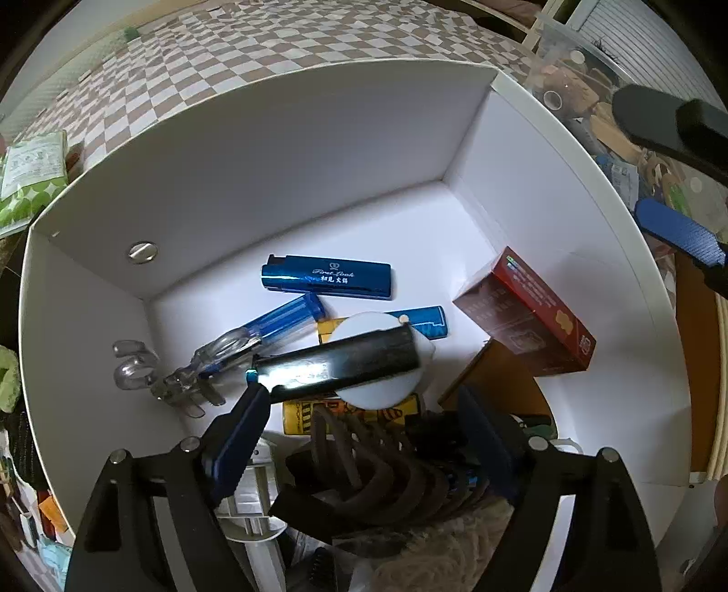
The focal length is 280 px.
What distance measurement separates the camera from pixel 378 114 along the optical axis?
4.70 inches

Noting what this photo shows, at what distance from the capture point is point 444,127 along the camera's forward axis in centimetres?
14.7

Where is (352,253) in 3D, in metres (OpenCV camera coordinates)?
(-0.006, -0.039, 0.185)

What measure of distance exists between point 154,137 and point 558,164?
19.5cm

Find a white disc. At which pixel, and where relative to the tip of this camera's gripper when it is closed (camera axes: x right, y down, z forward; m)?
[378,387], offset (0.008, 0.003, 0.005)

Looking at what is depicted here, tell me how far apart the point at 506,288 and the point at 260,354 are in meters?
0.14

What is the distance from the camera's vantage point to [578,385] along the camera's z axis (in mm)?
160

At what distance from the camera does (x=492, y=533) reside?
0.09 metres

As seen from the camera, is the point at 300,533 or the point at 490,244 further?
the point at 490,244

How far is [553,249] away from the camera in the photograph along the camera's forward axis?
0.474 ft

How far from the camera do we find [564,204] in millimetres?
121

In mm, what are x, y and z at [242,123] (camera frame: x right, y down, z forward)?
(-50, -80, 91)

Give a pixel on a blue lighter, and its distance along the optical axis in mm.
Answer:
(326, 277), 167 mm

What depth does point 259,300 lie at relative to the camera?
169mm

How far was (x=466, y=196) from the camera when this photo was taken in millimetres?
200

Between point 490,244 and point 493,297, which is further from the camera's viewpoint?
point 490,244

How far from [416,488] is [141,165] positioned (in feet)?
0.55

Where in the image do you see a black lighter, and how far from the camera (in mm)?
(337, 362), 131 mm

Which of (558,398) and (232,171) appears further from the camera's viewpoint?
(558,398)

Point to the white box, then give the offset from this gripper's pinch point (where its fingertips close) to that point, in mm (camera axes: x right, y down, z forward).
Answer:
(273,150), offset (-42, -112, -17)

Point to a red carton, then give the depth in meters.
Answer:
(533, 314), 0.132 meters

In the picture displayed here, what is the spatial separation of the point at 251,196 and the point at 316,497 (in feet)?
0.51
